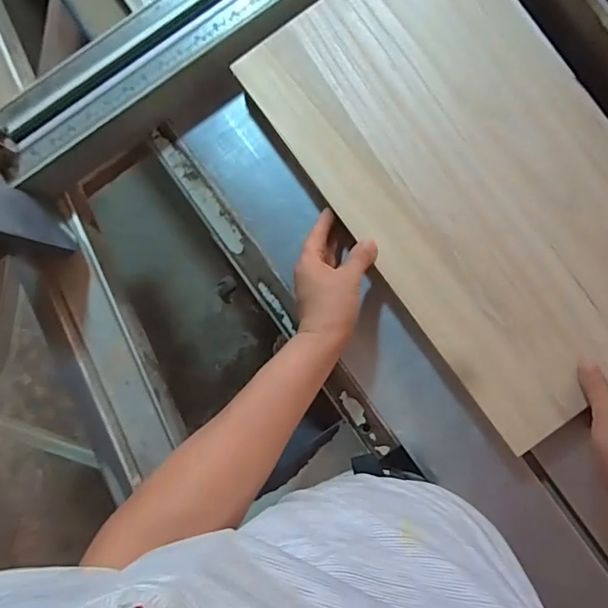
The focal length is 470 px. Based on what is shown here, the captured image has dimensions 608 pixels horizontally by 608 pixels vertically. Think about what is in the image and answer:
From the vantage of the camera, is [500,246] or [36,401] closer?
[500,246]

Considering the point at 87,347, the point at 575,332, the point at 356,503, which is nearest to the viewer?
the point at 356,503

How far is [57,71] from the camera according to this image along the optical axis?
0.59 meters

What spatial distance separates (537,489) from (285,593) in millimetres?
417

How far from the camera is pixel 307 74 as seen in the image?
55.3 cm

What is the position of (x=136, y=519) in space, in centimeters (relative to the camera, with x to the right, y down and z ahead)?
(-12.8, 17.0, 38.8)

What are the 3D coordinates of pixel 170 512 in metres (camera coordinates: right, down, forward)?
(-0.104, 0.168, 0.393)

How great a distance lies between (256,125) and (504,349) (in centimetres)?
41.8

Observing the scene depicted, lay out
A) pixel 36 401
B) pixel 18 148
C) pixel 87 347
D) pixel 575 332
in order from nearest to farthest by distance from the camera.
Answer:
1. pixel 575 332
2. pixel 18 148
3. pixel 87 347
4. pixel 36 401

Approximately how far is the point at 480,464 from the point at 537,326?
0.632ft

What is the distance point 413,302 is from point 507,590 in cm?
29.5

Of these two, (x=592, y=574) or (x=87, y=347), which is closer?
(x=592, y=574)

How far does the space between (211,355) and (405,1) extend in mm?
1246

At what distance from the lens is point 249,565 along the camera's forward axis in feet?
0.90

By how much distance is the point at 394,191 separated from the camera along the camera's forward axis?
535 mm

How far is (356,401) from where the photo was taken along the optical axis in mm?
587

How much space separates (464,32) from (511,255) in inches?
10.46

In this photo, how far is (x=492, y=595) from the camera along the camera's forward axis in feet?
1.01

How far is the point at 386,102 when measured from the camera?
539 mm

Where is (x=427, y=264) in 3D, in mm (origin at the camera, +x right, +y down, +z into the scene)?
(145, -46, 526)

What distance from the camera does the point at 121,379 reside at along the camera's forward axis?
633 mm

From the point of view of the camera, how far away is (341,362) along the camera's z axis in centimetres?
59.0
